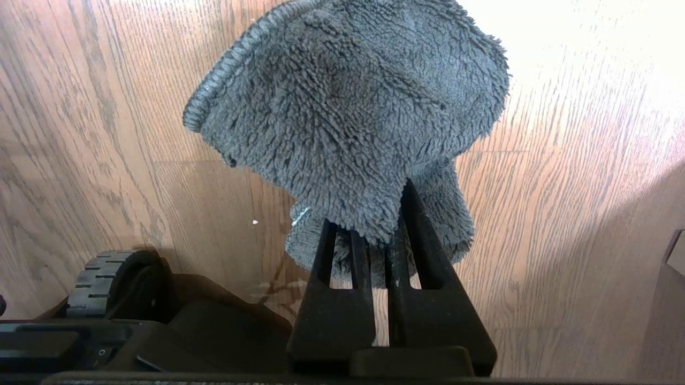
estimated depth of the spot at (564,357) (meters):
0.587
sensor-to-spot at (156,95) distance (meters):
0.447
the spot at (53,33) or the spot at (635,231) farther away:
spot at (635,231)
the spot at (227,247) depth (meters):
0.557
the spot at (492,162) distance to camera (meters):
0.466
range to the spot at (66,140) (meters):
0.473
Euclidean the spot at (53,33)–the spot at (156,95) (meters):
0.129
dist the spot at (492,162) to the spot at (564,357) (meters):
0.387
